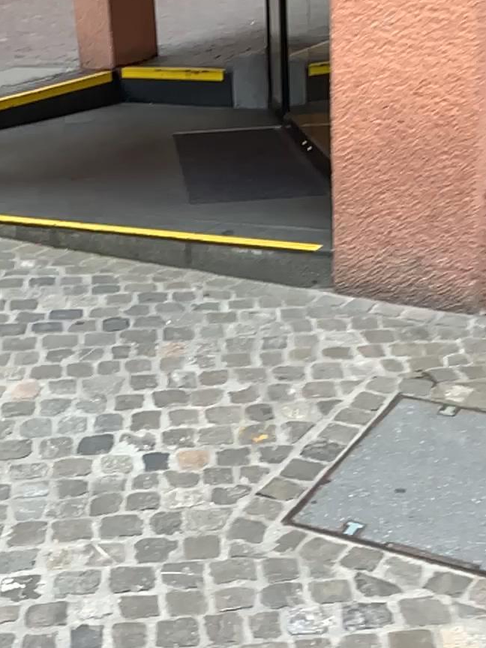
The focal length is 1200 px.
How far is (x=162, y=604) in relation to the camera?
2.49m

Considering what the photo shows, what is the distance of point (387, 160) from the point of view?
3779 millimetres

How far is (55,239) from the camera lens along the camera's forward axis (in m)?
4.59

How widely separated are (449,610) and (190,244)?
2239 millimetres

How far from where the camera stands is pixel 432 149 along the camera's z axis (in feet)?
12.3

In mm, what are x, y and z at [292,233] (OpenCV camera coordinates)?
(177, -326, 4352)

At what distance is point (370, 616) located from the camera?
2420mm

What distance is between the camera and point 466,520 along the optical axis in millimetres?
2720

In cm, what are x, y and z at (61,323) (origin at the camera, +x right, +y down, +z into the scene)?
(-59, 0, 389)

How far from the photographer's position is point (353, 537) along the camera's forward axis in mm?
2677

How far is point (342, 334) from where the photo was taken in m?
3.69

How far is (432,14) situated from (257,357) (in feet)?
3.82

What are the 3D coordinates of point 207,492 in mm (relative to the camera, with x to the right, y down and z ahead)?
(-86, 408, 2889)

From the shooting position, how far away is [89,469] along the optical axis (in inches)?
118
